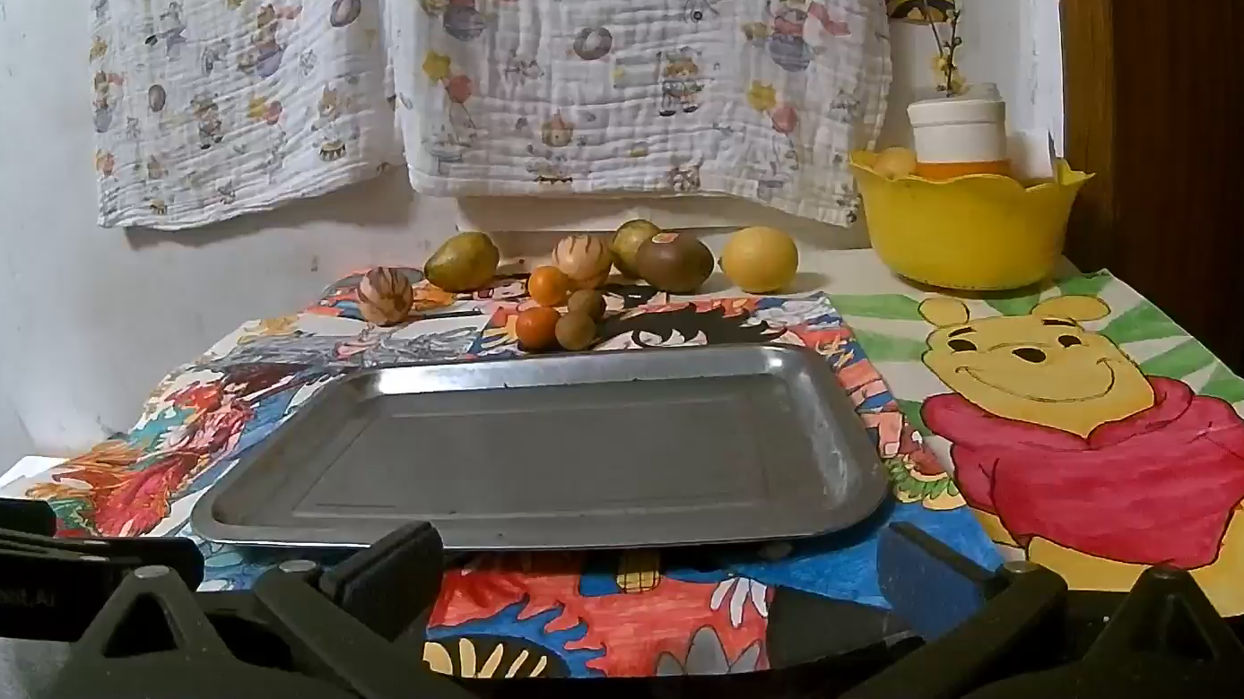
> I'm about to grab the kiwi at pixel [674, 263]. How wide is it, in millimeters? Tell me briefly.
Somewhere near 61 millimetres.
> Estimate how far the small orange at pixel [550, 288] lies from the yellow round fruit at pixel [759, 255] in the physical scene. Measure in millimeters. Tell me briefly.
Around 175 millimetres, point to point.
> Length of the straight line joining the yellow bowl at pixel [983, 231] and the kiwi at pixel [674, 263], in millimeters? Tell me briefly.
247 millimetres or so.
> What's the z-distance of the yellow bowl from the camera, in millimeters? Answer in a sentence.
Its depth is about 448 millimetres.
